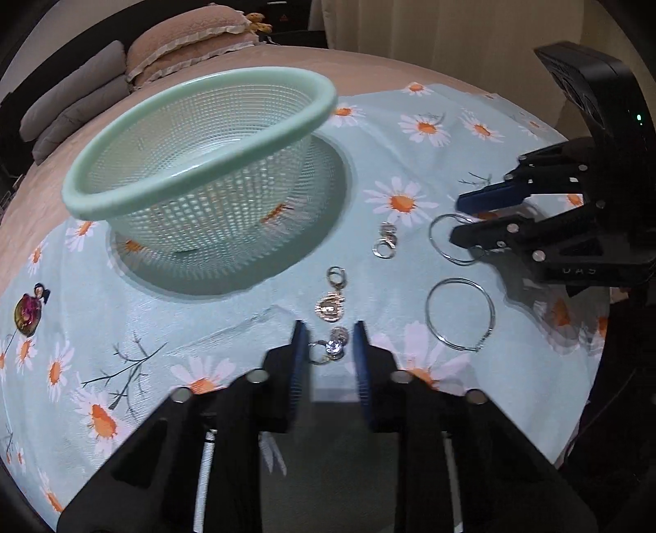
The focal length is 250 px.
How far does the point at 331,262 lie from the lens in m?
0.148

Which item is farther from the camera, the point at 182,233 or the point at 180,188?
the point at 182,233

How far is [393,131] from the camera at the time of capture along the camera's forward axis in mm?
234

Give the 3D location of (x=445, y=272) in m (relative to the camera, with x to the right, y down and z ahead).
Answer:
(0.071, 0.003, 0.141)

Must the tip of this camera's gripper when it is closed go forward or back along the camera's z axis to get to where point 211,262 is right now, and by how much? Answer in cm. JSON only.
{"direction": "forward", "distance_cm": 1.9}

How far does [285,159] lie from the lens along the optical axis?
0.407ft

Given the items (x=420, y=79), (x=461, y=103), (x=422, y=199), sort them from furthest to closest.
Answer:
(x=420, y=79) → (x=461, y=103) → (x=422, y=199)

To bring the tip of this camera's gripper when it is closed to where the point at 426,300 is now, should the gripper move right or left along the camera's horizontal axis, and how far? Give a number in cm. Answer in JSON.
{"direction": "right", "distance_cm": 5.5}

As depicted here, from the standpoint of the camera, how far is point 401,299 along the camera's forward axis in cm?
13.2

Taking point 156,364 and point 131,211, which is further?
point 156,364

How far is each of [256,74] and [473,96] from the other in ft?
1.587

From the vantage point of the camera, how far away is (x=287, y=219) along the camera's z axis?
0.564 feet

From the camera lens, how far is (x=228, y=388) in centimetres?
7.1

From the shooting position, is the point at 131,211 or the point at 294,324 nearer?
the point at 131,211

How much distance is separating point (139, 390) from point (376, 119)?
1.041ft

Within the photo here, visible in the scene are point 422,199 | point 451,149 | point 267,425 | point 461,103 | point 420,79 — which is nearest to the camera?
point 267,425

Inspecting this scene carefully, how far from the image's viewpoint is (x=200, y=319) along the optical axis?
12.7 cm

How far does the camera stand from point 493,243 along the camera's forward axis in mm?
130

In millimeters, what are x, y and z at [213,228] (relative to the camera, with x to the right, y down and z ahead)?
(-65, -22, 133)

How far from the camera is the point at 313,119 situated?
106 mm

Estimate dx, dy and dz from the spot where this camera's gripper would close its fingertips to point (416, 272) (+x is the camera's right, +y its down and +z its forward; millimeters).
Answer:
(53, -32, 12)

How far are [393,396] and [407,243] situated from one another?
104mm

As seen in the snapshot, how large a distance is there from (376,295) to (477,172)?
0.574 ft

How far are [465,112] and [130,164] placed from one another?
420mm

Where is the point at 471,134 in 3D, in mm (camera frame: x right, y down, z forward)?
(179, -166, 247)

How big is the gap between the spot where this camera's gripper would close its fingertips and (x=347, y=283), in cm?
2.9

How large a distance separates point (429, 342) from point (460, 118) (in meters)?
0.309
